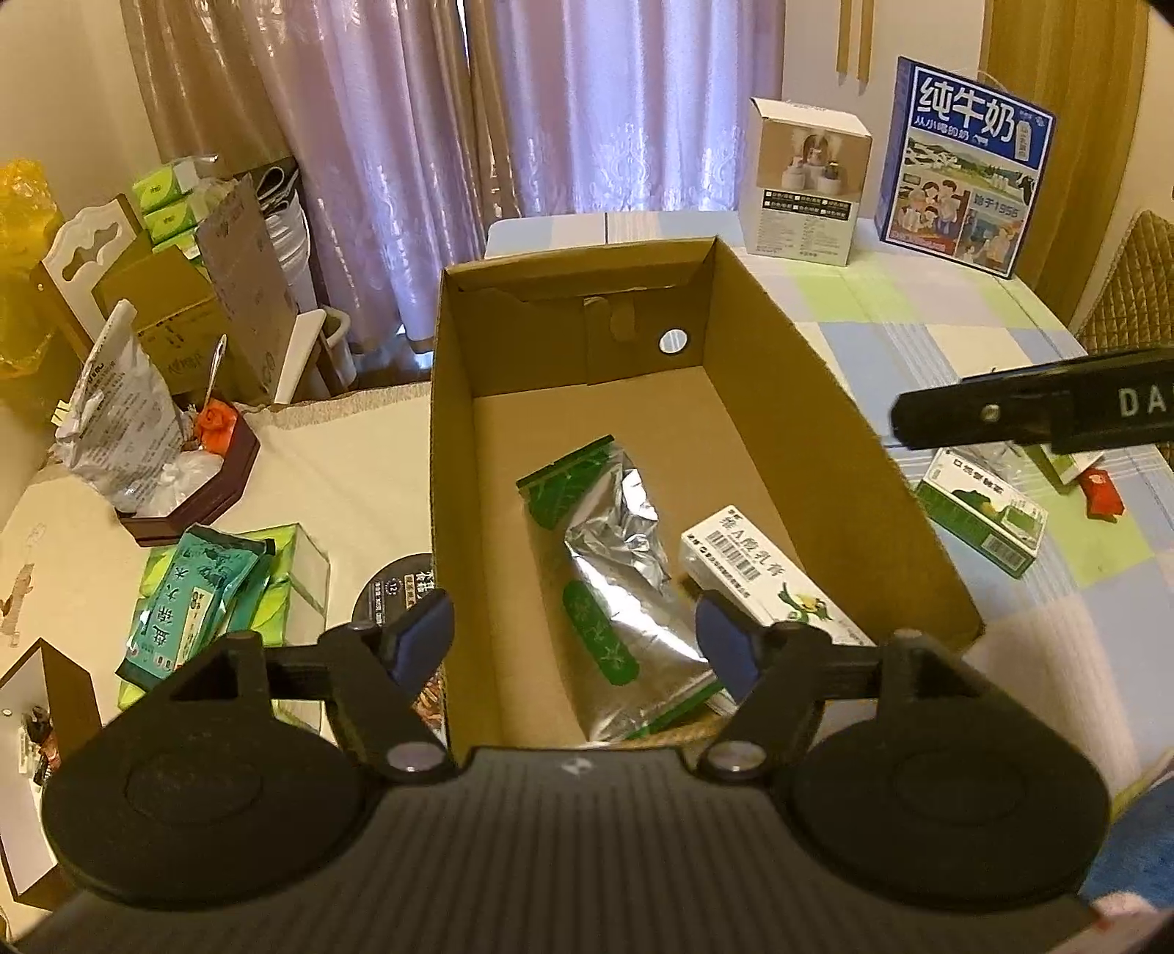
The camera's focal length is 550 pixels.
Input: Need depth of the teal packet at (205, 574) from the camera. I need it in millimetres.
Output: about 495 millimetres
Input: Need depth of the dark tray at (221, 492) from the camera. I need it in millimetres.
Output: about 737 millimetres
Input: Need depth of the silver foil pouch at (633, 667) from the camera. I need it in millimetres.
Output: about 269 millimetres
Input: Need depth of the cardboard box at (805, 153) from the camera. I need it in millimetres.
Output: about 504 millimetres
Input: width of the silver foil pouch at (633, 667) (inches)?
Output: about 3.0 inches
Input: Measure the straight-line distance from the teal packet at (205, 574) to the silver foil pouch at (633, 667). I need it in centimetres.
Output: about 49.5 centimetres
